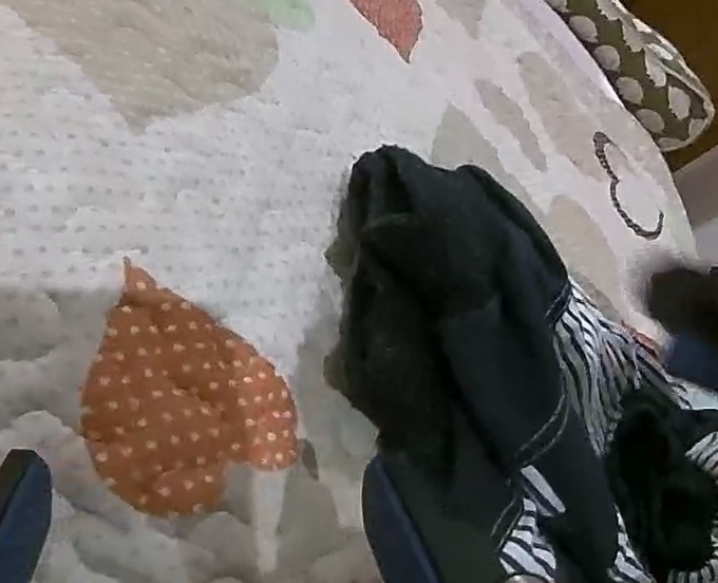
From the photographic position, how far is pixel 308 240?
201 mm

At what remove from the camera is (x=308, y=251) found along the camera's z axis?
7.82 inches

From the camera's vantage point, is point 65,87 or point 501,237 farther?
point 501,237

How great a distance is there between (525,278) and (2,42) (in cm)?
16.8

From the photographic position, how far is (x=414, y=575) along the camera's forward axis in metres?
0.09

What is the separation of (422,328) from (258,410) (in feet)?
0.19

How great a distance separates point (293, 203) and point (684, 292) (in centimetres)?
12.6

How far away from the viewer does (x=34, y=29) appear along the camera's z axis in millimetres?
158

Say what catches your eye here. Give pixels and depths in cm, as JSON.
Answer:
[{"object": "heart-patterned quilt", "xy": [1, 110], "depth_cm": 13.8}]

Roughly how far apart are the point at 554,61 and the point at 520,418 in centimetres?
51.0

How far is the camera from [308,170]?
21.9 centimetres

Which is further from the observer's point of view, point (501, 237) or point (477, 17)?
point (477, 17)

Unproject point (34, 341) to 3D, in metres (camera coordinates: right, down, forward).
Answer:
(-0.066, 0.011, 0.122)

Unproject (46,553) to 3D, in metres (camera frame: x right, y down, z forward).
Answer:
(-0.057, 0.051, 0.106)

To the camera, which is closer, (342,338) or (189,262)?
(189,262)

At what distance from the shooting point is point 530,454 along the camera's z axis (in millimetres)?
181

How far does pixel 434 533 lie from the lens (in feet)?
0.31

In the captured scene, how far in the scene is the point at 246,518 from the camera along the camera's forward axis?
0.14m
